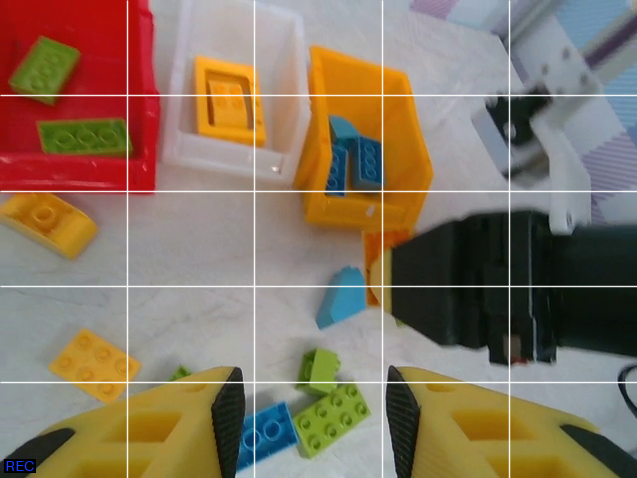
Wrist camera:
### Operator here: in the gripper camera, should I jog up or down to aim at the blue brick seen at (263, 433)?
down

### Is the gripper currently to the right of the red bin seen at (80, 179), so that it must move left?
yes

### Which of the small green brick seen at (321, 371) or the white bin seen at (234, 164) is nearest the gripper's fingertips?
the small green brick

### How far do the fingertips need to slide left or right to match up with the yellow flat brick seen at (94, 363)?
0.147 meters to the left

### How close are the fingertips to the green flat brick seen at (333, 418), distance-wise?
0.239 meters

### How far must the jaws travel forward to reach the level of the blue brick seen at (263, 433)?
0.123 meters

